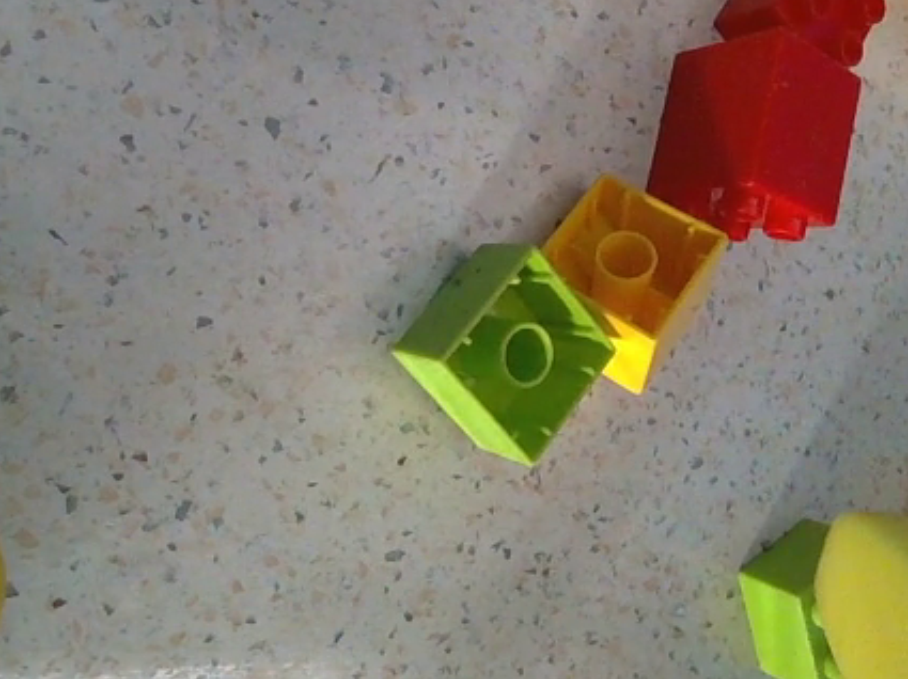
Find the distance between the lime green brick near (507,351) and the camera. Use centimetres. Reply in plain English.
=> Close to 16.9 cm.
Depth estimate for the orange-yellow brick near (635,276), please. Use centimetres. Reply in plain English.
=> About 18.4 cm.
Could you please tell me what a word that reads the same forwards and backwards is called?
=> A palindrome
Planning a pinch grasp on the lime green brick near (507,351): how wide is it in centimetres? Reply in plain English.
=> 3.6 cm or so.
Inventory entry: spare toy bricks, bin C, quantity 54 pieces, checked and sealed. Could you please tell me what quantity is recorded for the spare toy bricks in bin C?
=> 54 pieces
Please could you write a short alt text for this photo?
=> Colourful toy bricks scattered on a speckled surface
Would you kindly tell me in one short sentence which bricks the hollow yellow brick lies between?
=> The yellow brick lies between a green brick and a red brick.
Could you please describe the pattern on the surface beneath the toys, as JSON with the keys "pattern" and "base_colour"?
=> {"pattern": "speckled", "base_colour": "off-white"}
